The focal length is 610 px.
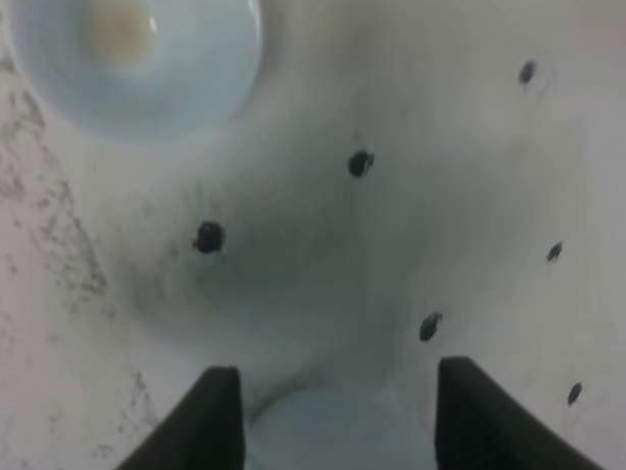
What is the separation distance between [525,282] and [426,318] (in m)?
0.06

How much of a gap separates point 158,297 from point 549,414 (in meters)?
0.21

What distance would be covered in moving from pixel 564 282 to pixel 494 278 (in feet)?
0.15

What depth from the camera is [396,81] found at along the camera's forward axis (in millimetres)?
219

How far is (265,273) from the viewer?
21.4cm

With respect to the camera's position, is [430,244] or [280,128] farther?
[430,244]

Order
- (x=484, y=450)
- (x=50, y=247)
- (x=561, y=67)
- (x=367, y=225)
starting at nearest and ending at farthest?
1. (x=484, y=450)
2. (x=50, y=247)
3. (x=367, y=225)
4. (x=561, y=67)

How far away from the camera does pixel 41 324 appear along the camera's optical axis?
18.4cm

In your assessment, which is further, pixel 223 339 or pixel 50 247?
pixel 223 339

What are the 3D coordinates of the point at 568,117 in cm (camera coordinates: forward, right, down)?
(26.4, 10.9, -5.0)

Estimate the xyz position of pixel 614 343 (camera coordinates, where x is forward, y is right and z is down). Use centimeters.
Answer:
(32.1, 15.6, 5.6)

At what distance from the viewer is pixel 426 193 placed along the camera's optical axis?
0.781 ft

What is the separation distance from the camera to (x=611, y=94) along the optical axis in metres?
0.27

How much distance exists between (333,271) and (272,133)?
0.189ft

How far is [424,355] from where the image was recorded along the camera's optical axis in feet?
0.85

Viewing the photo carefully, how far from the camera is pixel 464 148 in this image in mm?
241

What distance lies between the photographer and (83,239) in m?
0.18

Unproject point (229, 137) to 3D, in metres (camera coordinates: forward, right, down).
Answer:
(0.195, -0.027, -0.031)

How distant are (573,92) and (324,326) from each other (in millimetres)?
145

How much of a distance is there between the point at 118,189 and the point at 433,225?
4.84 inches

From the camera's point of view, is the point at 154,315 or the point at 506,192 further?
the point at 506,192

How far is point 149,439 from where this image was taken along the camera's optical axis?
9.2cm

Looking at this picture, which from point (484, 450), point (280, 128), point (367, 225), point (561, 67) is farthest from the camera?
point (561, 67)
